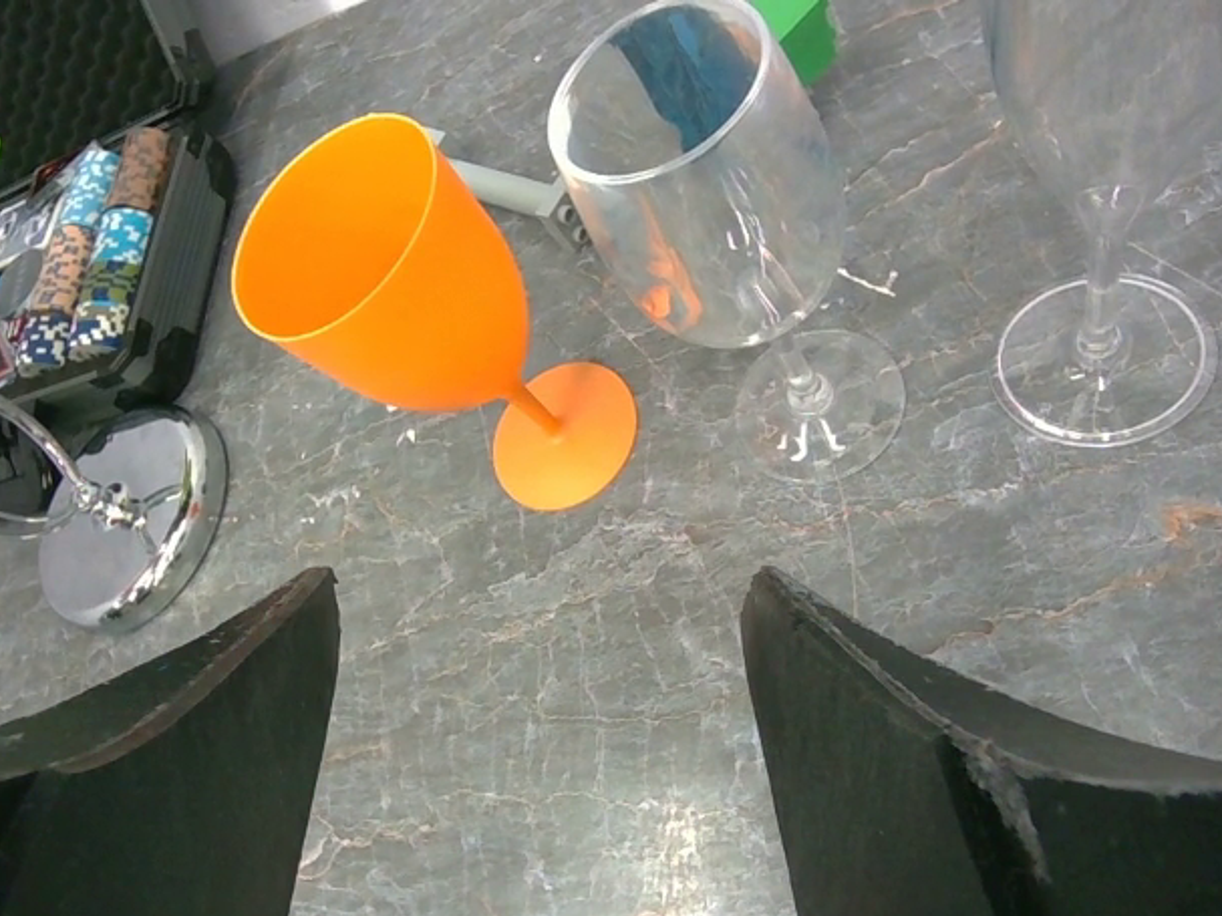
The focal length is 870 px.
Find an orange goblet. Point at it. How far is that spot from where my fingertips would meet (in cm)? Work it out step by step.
Where the fingertips would meet: at (539, 584), depth ~ 15.0 cm
Orange goblet: at (373, 311), depth ~ 25.4 cm
Ahead = object depth - fingertip depth = 25.4 - 15.0 = 10.4 cm
Right of the fingertips ~ -5.0 cm
Down from the fingertips ~ -6.8 cm
Distance = sqrt(ahead**2 + right**2 + down**2) = sqrt(10.4**2 + (-5.0)**2 + (-6.8)**2) = 13.4 cm
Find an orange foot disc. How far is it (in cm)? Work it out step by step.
Location: (562, 468)
Edge pixels: (515, 498), (617, 375)
Apparent size = sqrt((617 - 515)**2 + (498 - 375)**2) = 160 px
Actual size ~ 7.4 cm
Distance from the camera = focal length * actual size / apparent size = 870 * 7.4 / 160 = 40.2 cm
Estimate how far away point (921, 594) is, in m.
0.307
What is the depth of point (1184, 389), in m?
0.291
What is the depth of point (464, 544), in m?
0.413
